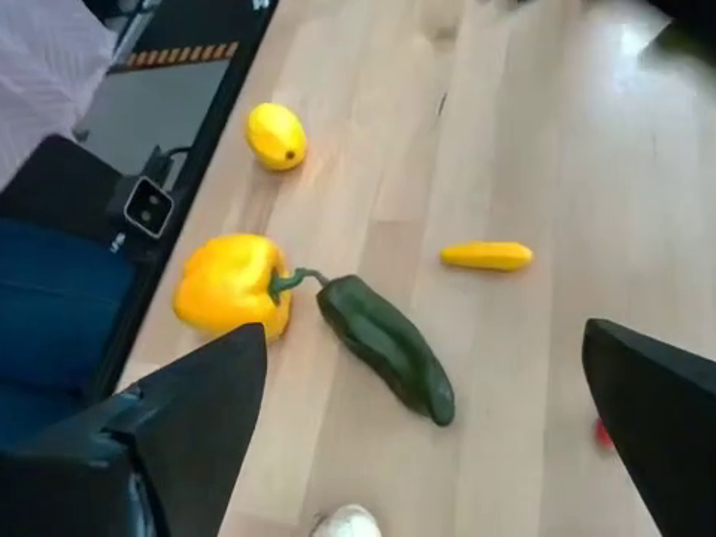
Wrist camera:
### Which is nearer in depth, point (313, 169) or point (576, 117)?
Point (576, 117)

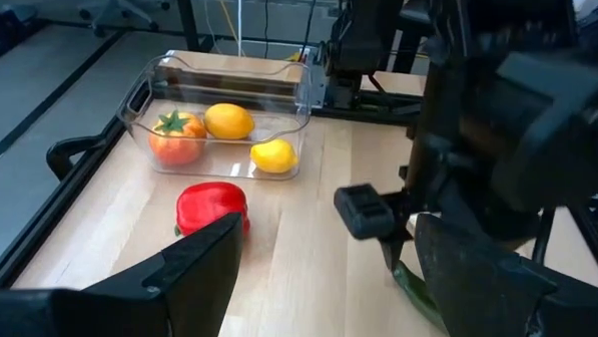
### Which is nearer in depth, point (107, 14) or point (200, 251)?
Point (200, 251)

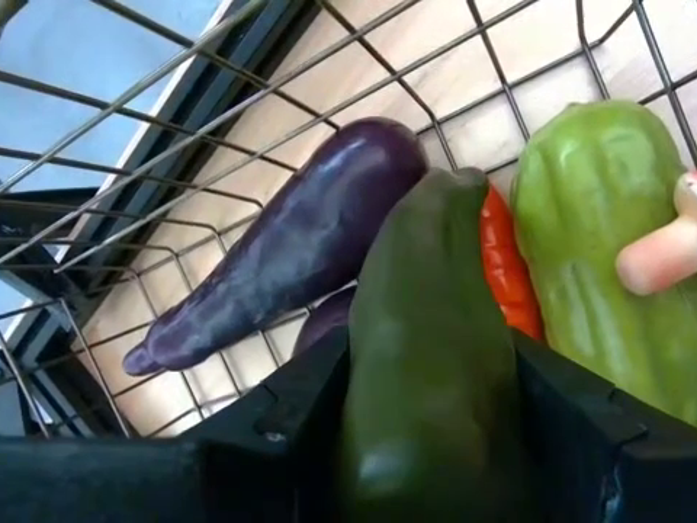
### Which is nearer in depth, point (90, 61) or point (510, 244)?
Point (510, 244)

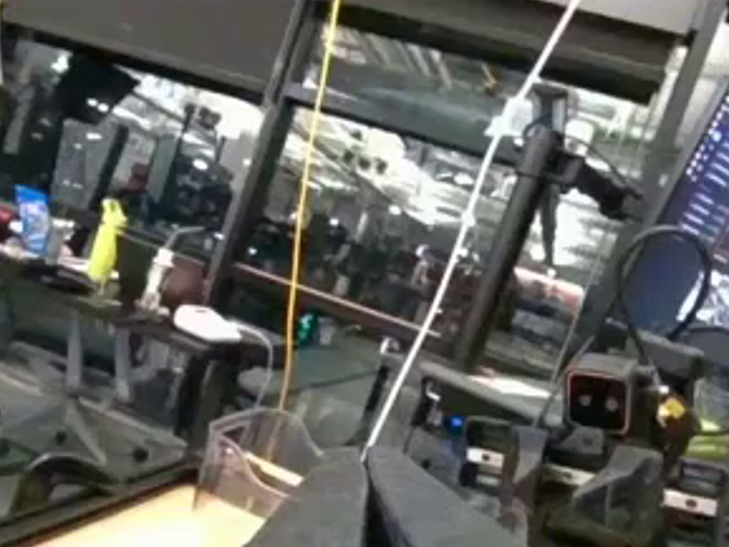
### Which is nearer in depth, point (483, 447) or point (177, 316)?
Point (483, 447)

